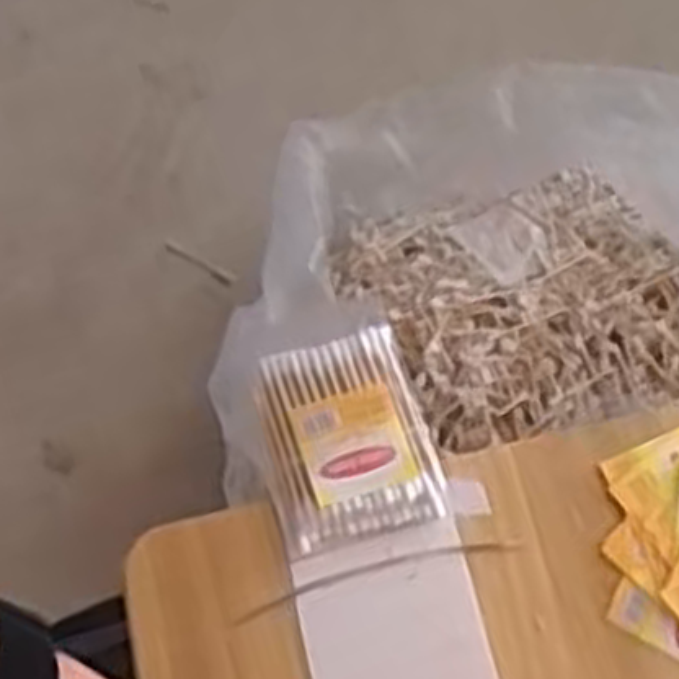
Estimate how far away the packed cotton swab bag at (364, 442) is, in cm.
48.3
